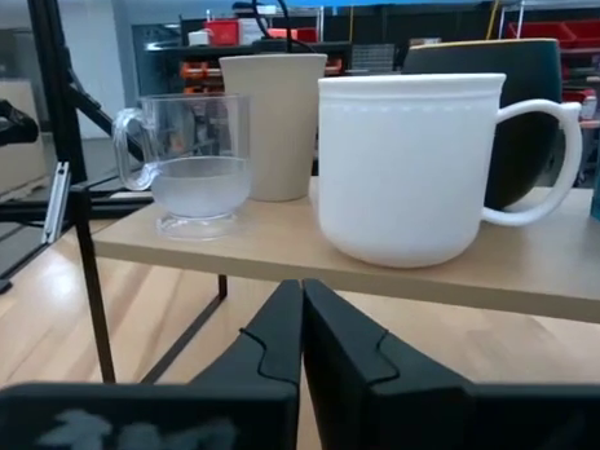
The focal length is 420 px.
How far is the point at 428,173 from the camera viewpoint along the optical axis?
187 millimetres

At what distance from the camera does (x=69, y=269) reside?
53.6 cm

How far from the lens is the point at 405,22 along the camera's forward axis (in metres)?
4.238

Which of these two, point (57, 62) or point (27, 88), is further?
point (27, 88)

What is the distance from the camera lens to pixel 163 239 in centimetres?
24.9

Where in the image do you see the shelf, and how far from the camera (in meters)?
(282, 257), 0.230 meters

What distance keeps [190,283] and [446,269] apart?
0.356 m

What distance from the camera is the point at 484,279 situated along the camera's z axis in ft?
0.679

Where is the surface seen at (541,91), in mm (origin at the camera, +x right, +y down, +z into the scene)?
(137, -76, 252)

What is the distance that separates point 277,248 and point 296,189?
0.321ft

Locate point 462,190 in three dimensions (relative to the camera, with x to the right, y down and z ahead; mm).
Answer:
(72, -15, 195)

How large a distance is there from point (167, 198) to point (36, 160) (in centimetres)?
434.8

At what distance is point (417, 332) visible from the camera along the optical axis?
1.375 feet

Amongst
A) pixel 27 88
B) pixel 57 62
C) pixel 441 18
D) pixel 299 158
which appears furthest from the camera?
pixel 441 18

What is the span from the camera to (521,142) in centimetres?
25.9

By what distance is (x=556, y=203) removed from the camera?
8.94 inches

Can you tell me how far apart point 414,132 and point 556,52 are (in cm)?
14.2

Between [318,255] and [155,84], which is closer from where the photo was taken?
[318,255]
